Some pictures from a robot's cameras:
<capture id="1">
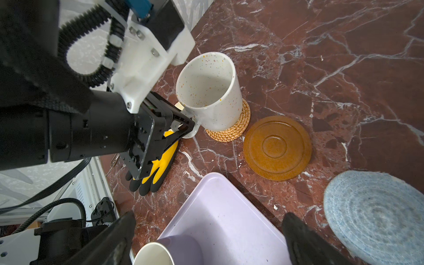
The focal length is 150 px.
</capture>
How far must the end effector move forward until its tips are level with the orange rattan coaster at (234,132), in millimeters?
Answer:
217
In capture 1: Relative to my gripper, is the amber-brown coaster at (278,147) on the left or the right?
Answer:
right
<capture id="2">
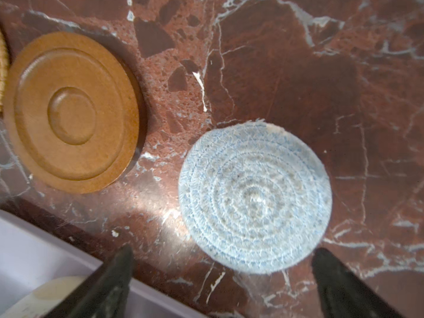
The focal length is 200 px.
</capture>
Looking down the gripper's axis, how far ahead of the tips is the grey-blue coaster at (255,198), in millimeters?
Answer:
49
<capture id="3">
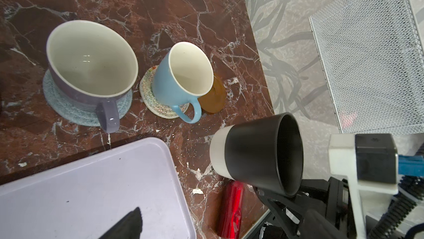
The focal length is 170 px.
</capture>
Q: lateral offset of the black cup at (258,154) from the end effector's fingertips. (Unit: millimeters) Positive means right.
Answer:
39
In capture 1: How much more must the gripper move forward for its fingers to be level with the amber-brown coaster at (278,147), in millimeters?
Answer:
163
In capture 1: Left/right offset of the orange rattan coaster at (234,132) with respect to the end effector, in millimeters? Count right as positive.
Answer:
62
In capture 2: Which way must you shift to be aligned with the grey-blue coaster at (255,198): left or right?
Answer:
right
